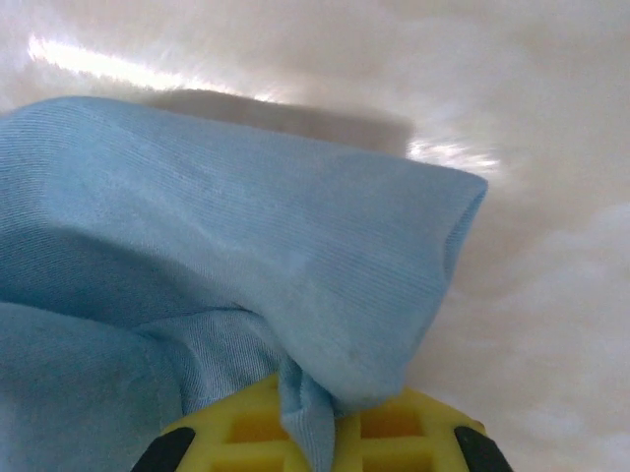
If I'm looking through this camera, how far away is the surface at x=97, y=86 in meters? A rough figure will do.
0.09
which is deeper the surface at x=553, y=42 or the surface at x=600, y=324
surface at x=600, y=324
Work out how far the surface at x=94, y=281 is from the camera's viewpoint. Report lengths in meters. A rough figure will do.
0.10
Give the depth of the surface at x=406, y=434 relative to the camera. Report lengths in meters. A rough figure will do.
0.07
